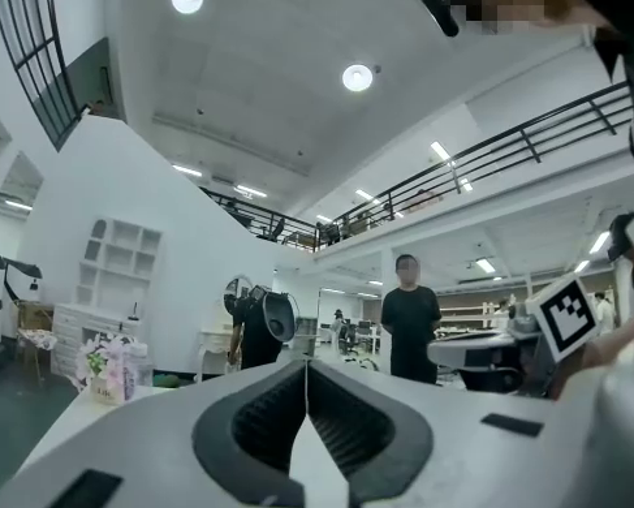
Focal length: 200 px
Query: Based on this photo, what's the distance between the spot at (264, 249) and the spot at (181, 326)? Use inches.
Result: About 67.7 in.
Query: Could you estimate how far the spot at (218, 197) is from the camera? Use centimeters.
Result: 449.2 cm.
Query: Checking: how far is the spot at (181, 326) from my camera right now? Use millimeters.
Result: The depth is 2185 mm.
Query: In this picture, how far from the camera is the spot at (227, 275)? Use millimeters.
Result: I'd say 2726 mm.
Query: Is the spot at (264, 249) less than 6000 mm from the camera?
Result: Yes.
